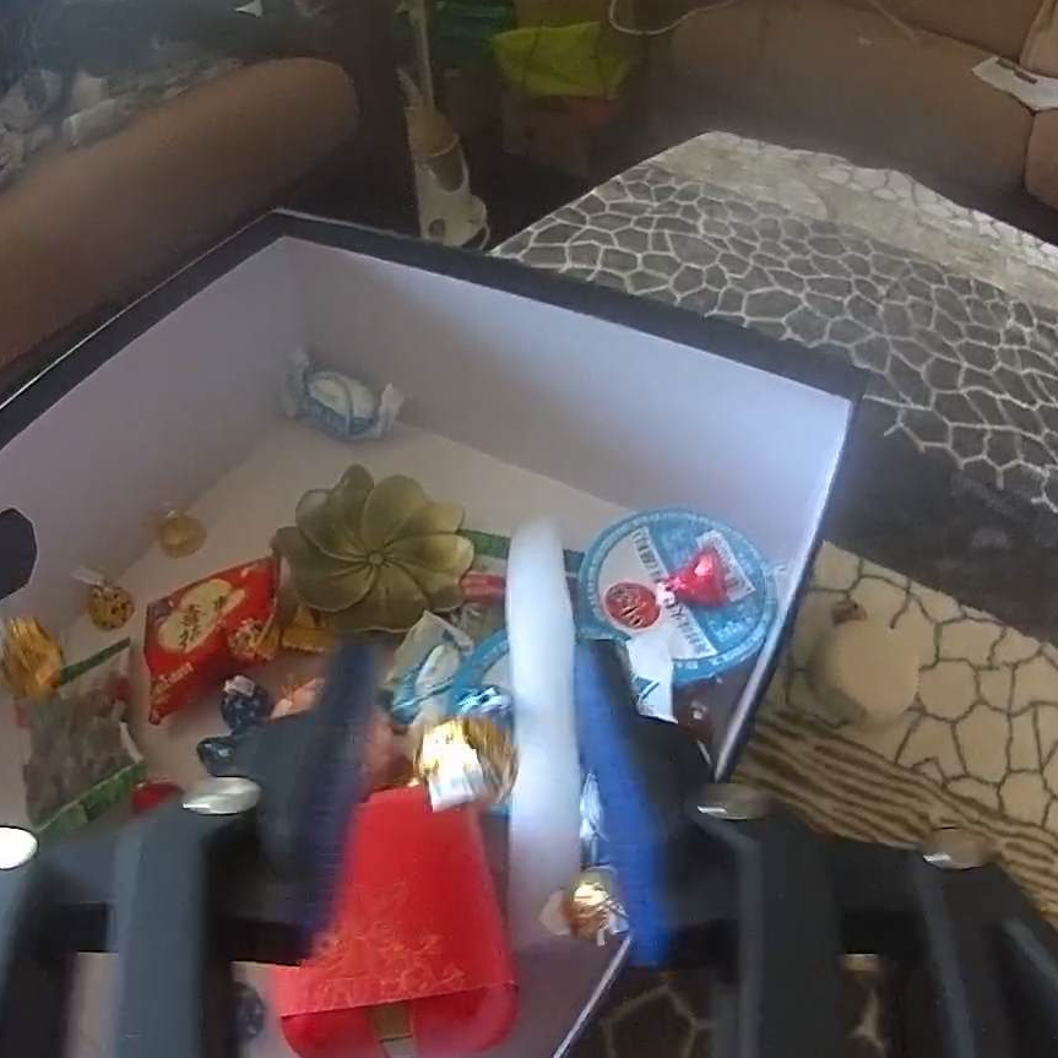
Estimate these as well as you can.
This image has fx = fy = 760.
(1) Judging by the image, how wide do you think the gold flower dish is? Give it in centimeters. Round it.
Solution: 8
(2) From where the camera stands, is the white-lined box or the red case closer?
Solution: red case
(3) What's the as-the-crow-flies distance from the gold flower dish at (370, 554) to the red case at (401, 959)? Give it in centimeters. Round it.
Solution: 19
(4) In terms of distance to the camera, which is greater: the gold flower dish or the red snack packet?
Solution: gold flower dish
